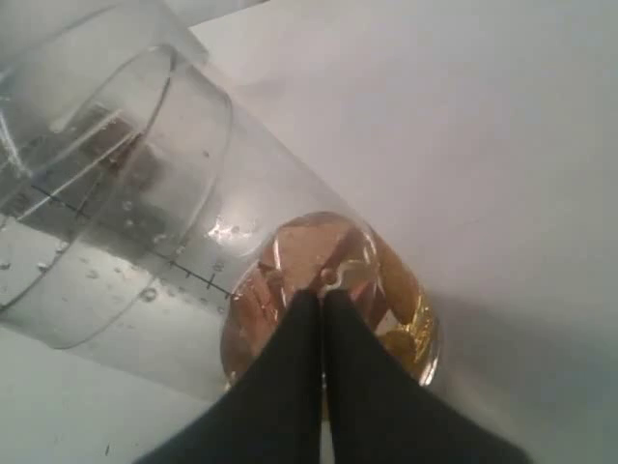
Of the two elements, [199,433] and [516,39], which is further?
[516,39]

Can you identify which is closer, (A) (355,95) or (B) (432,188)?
(B) (432,188)

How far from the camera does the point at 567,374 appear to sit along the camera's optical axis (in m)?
0.163

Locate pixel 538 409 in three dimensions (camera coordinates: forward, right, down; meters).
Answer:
(0.164, 0.078, 0.068)

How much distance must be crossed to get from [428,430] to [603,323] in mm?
134

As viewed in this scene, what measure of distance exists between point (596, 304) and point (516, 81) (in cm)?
12.9

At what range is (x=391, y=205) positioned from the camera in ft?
0.854

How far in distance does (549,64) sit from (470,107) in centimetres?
4.2

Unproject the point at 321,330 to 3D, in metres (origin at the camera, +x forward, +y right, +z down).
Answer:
(0.101, 0.003, 0.025)

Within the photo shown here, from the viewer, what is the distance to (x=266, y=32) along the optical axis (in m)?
0.548

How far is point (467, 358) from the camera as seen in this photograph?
0.189m

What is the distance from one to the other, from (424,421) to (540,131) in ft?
0.644

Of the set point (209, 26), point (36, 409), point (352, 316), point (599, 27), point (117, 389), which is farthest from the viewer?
point (209, 26)

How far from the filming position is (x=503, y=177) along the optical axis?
22.4 centimetres

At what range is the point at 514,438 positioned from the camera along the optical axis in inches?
6.44

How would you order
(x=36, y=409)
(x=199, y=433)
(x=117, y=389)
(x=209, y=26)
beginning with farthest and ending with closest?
1. (x=209, y=26)
2. (x=36, y=409)
3. (x=117, y=389)
4. (x=199, y=433)

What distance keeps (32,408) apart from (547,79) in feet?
1.482

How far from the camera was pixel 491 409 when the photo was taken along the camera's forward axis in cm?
17.3

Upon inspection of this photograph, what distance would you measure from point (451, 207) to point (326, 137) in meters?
0.130

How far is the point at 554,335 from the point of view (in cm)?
17.3

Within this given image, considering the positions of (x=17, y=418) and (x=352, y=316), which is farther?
(x=17, y=418)

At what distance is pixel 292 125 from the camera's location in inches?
15.05

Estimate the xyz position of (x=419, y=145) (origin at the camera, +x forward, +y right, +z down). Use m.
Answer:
(0.272, 0.064, -0.037)
